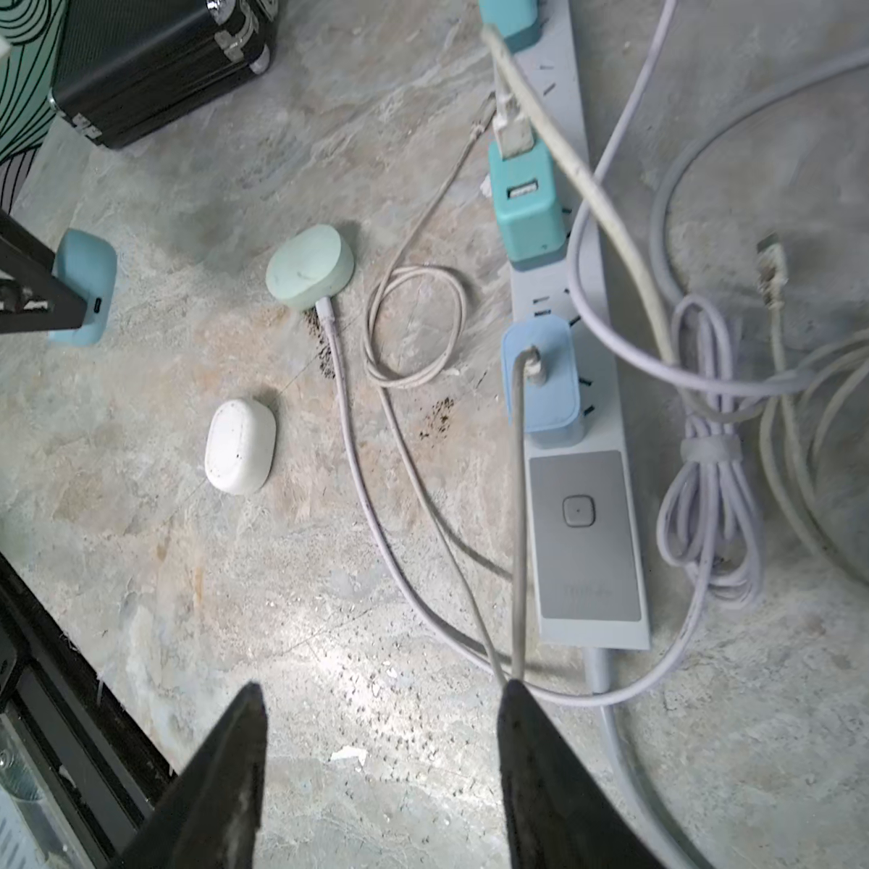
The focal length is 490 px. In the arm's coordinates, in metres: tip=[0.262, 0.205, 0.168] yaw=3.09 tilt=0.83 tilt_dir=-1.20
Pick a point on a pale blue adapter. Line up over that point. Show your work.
Pale blue adapter: at (553, 418)
Spot straight below the gripper: (494, 640)
Error right in the image ≈ 0.033 m
Error up in the image ≈ 0.078 m
Image right, in the arm's axes = (cos(yaw), sin(yaw)) = (cos(3.09), sin(3.09)) = (-0.999, 0.052)
Image up, in the arm's axes = (-sin(yaw), cos(yaw)) = (-0.052, -0.999)
Move = error right × image right + error up × image up = 0.033 × (-0.999, 0.052) + 0.078 × (-0.052, -0.999) = (-0.037, -0.076) m
Goal = tip + move = (0.262, 0.205) + (-0.037, -0.076) = (0.225, 0.129) m
Length of the move = √((-0.037)² + (-0.076)²) = 0.085 m
Lined up to begin with (within 0.02 m)? 0.085 ≥ 0.02, so no
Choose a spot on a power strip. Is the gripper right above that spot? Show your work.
Power strip: at (586, 556)
Spot straight below the gripper: (494, 640)
Error right in the image ≈ 0.038 m
Error up in the image ≈ 0.032 m
Image right, in the arm's axes = (cos(yaw), sin(yaw)) = (cos(3.09), sin(3.09)) = (-0.999, 0.052)
Image up, in the arm's axes = (-sin(yaw), cos(yaw)) = (-0.052, -0.999)
Move = error right × image right + error up × image up = 0.038 × (-0.999, 0.052) + 0.032 × (-0.052, -0.999) = (-0.040, -0.030) m
Goal = tip + move = (0.262, 0.205) + (-0.040, -0.030) = (0.222, 0.175) m
Length of the move = √((-0.040)² + (-0.030)²) = 0.050 m
Lined up (within 0.02 m)? 0.050 ≥ 0.02, so no
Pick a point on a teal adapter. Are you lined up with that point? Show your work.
Teal adapter: at (519, 176)
Spot straight below the gripper: (494, 640)
Error right in the image ≈ 0.028 m
Error up in the image ≈ 0.177 m
Image right, in the arm's axes = (cos(yaw), sin(yaw)) = (cos(3.09), sin(3.09)) = (-0.999, 0.052)
Image up, in the arm's axes = (-sin(yaw), cos(yaw)) = (-0.052, -0.999)
Move = error right × image right + error up × image up = 0.028 × (-0.999, 0.052) + 0.177 × (-0.052, -0.999) = (-0.037, -0.175) m
Goal = tip + move = (0.262, 0.205) + (-0.037, -0.175) = (0.225, 0.030) m
Length of the move = √((-0.037)² + (-0.175)²) = 0.179 m
Lined up (within 0.02 m)? 0.179 ≥ 0.02, so no
